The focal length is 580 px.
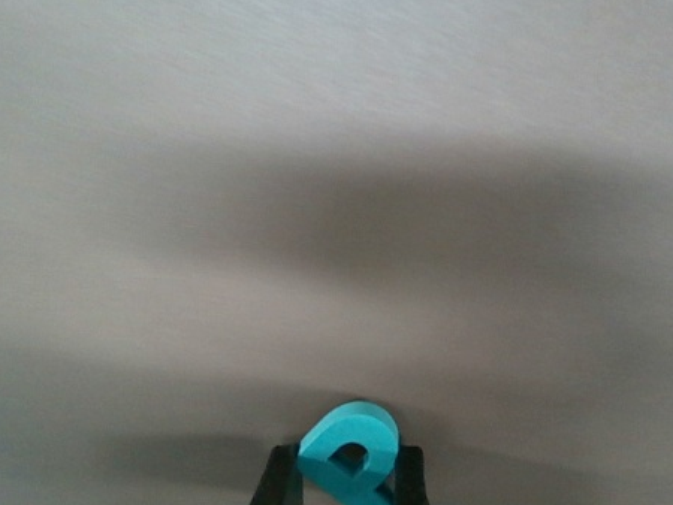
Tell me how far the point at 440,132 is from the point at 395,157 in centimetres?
1.2

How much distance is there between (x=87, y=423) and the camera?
0.167 meters

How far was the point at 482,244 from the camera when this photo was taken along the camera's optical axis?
141 millimetres

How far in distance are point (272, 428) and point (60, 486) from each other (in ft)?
0.220

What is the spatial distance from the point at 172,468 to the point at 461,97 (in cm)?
12.8

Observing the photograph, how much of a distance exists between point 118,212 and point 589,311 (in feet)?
0.398

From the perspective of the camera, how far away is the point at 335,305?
0.149 meters

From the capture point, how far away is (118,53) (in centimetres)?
14.0

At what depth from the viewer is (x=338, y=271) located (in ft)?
0.483

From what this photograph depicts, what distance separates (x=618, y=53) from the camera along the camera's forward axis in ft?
0.414

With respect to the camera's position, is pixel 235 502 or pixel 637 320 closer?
pixel 637 320

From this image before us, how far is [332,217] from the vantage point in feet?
0.472

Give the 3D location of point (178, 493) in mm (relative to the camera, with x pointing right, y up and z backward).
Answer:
(-45, -70, -170)

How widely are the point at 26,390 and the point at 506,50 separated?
0.155m

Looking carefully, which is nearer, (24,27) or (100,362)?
(24,27)

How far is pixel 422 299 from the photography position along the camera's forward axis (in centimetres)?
14.6

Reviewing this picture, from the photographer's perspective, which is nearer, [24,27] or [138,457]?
[24,27]

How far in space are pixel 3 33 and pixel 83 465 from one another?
11.6cm

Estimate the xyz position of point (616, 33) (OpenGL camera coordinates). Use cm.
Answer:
(6.3, 4.9, -12.5)

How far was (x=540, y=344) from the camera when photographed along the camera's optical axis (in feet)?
0.479

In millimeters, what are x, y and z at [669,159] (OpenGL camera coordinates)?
(79, 22, -131)
